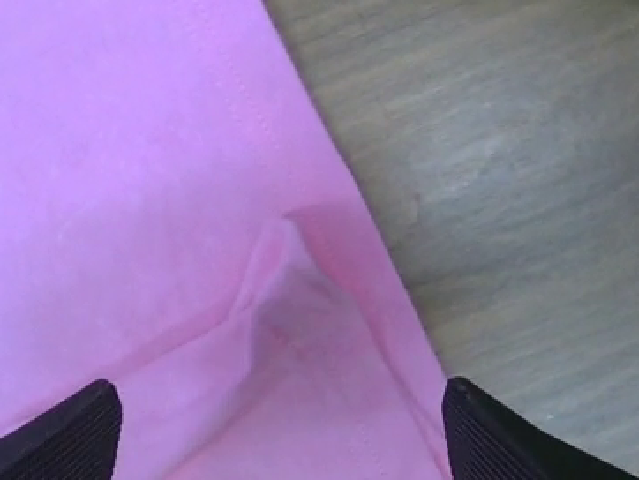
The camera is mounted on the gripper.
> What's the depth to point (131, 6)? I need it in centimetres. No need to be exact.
21 cm.
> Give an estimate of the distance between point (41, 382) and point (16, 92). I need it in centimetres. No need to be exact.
9 cm.
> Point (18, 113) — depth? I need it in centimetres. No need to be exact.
21 cm.
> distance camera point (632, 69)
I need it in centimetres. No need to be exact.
20 cm.
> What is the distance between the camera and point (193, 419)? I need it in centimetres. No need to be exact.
21 cm.
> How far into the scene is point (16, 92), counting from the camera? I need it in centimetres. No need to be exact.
21 cm.
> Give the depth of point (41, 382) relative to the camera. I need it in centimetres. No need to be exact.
21 cm.
